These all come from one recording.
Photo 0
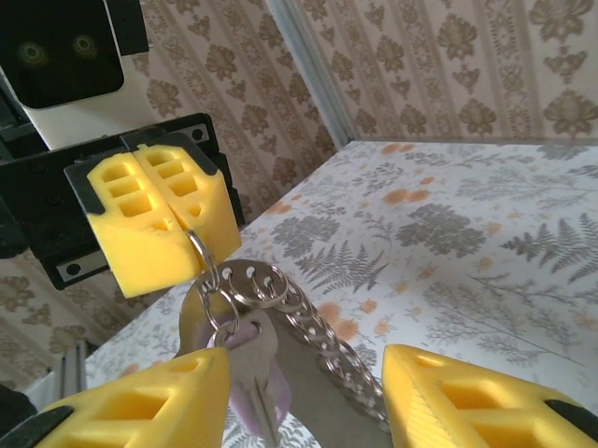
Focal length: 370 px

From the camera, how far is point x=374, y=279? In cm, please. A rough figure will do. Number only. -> 46
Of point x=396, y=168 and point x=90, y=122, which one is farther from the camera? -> point x=396, y=168
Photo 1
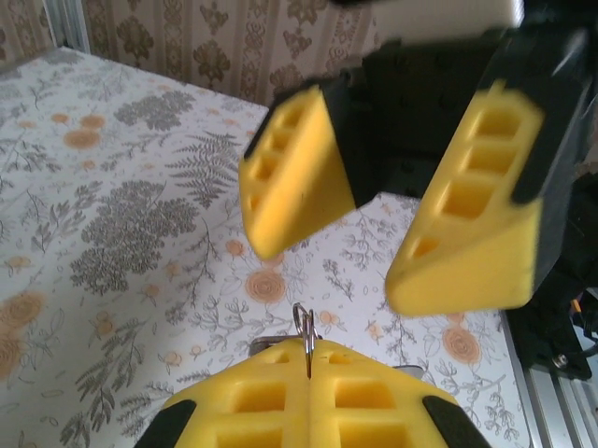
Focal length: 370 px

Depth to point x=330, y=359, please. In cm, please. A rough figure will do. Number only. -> 8
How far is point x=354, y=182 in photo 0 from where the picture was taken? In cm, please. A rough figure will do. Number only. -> 69
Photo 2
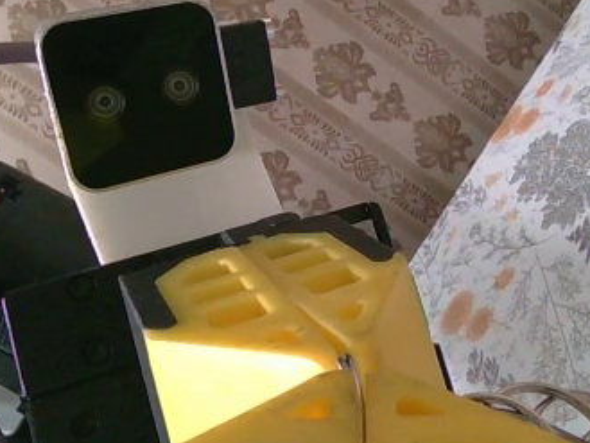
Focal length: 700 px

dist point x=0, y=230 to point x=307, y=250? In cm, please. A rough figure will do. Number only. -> 13
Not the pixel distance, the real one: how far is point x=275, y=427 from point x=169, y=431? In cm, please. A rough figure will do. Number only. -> 5
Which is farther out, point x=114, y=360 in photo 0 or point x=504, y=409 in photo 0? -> point x=114, y=360 in photo 0
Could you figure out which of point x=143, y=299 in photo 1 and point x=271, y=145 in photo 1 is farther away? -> point x=143, y=299 in photo 1
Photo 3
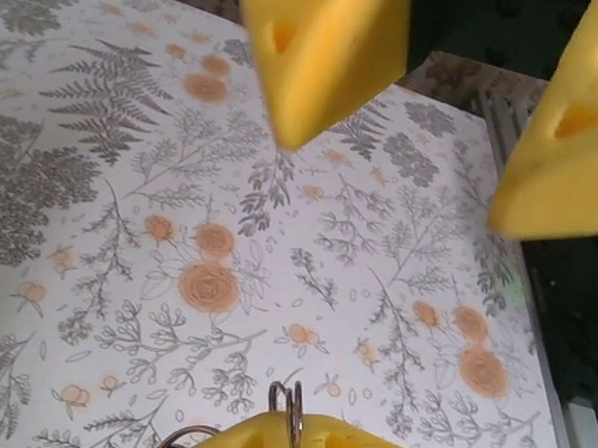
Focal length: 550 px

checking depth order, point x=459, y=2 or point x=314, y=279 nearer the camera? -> point x=459, y=2
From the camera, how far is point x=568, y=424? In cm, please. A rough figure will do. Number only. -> 39
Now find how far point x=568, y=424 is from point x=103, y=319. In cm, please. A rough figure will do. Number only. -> 33
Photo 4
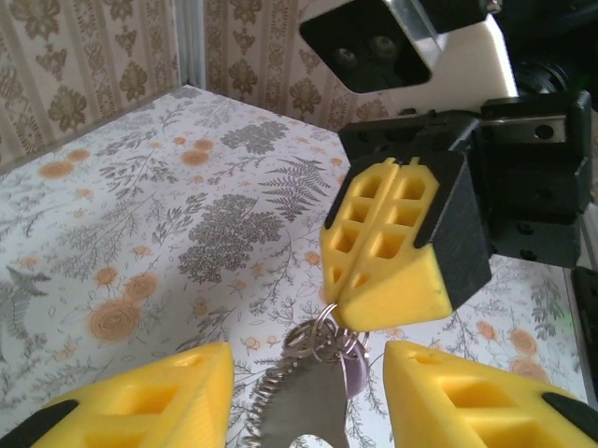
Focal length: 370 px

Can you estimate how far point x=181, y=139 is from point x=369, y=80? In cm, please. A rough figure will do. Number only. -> 50
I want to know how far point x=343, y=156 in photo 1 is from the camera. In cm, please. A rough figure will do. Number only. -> 15
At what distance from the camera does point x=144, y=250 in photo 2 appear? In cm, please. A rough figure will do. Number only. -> 18
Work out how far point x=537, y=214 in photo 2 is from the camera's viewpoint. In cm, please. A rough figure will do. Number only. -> 54
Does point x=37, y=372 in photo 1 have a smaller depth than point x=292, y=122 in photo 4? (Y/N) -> Y
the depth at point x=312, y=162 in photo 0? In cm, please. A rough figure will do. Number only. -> 91
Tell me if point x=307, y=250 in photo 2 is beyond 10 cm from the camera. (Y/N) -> Y
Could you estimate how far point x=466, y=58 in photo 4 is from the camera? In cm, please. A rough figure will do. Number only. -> 13
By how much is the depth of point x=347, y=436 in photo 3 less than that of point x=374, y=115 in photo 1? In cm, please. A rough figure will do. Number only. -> 7
